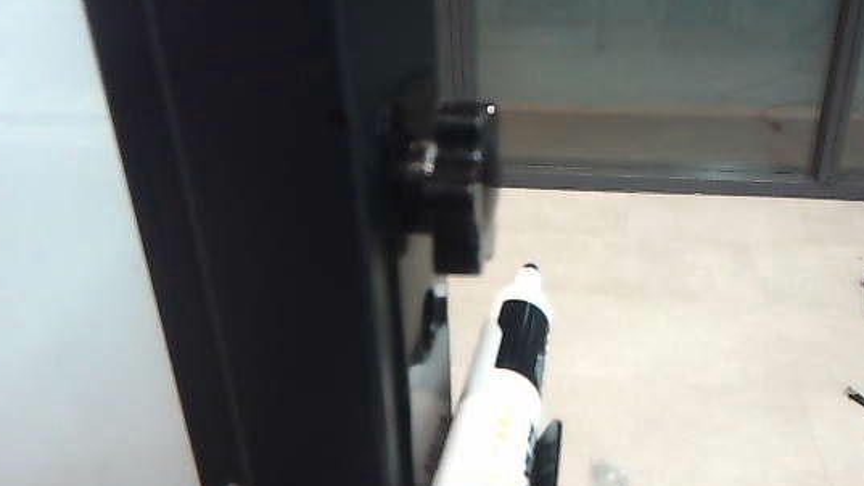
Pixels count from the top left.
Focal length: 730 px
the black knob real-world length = 2.2 cm
